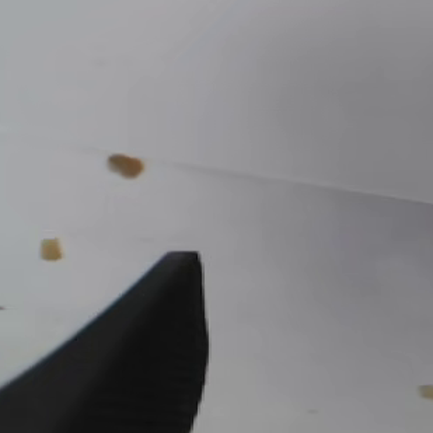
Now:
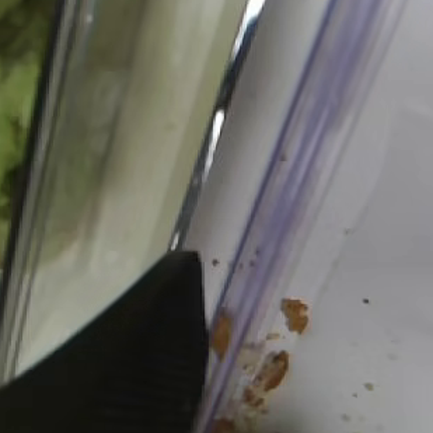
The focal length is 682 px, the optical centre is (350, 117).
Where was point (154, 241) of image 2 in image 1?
out of view
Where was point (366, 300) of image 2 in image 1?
[1, 307]
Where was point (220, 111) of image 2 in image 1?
out of view
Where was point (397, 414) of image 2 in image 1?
hidden
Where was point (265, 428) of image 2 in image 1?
out of view
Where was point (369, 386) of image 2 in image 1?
hidden
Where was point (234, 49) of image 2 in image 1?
out of view
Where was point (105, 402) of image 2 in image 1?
on the gripper
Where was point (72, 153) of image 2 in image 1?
out of view
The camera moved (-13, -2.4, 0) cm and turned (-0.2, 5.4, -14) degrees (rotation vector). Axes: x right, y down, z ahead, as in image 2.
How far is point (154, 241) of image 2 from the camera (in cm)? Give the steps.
In image 1: out of view, so can't triangulate
Depth ≈ 18.0 cm
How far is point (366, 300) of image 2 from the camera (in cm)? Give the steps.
In image 1: (1, 307)
Lens distortion: small
With the camera's turn undone = (1, 307) rotated by (0.2, -5.4, 14) degrees = (-122, 212)
Shift in x = -122 - 366 = -488 px
Pixels from centre = -122 - 350 = -472 px
Depth = (focal length * move right - pixels from centre * move ahead) / shift = (682 * (-13) - (-472) * 0) / (-488) = (-8866 - 0) / (-488) = -8866 / (-488) = 18.2 cm
